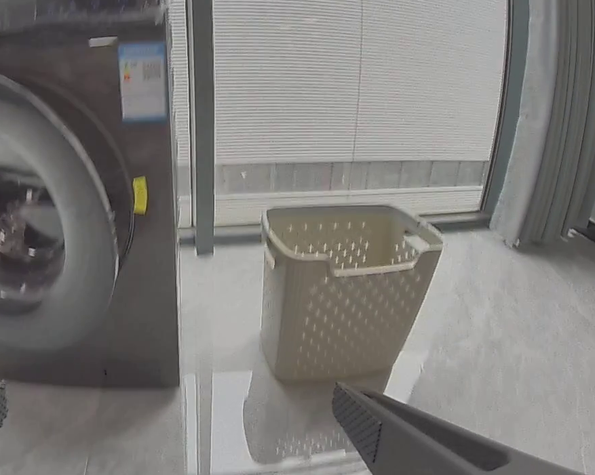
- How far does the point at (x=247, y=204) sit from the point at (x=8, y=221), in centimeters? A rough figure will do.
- roughly 96cm
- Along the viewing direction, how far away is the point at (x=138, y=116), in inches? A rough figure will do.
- Roughly 18in.
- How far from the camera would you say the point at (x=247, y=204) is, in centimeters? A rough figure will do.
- 138cm, roughly.
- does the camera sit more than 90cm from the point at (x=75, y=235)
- no
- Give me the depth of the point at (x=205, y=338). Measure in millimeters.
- I'd estimate 913mm.
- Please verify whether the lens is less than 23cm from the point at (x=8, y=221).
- no
